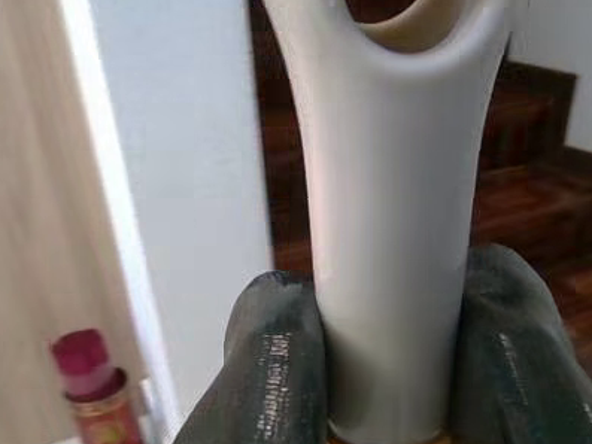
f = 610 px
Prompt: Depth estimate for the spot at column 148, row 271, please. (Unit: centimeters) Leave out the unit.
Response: 67.3

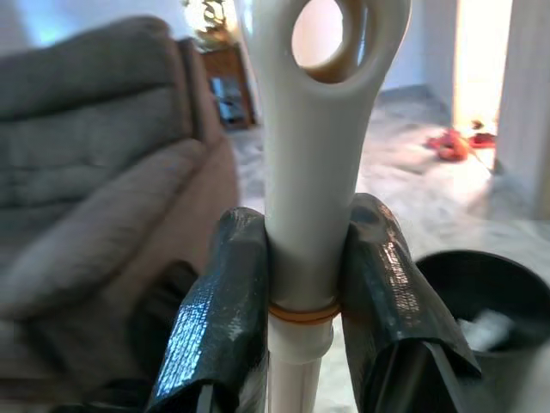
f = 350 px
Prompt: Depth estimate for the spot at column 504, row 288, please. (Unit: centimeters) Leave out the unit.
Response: 81.2

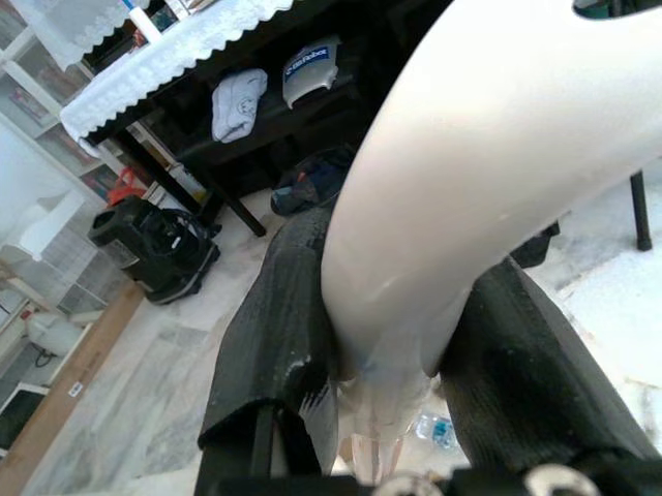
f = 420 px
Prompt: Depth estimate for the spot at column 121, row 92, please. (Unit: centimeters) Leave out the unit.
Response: 135.3

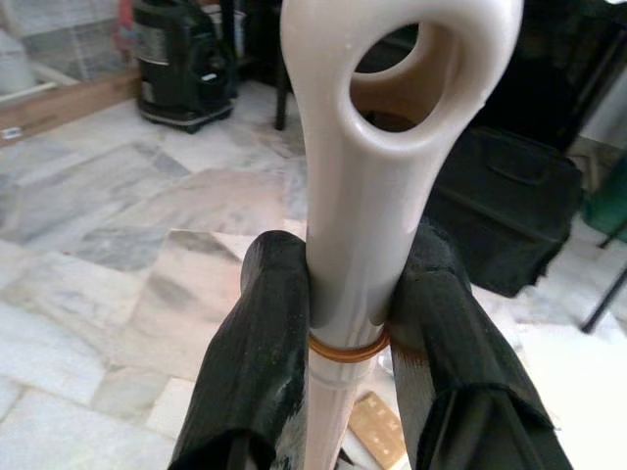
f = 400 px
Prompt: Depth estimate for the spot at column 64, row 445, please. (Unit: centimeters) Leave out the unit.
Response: 70.8

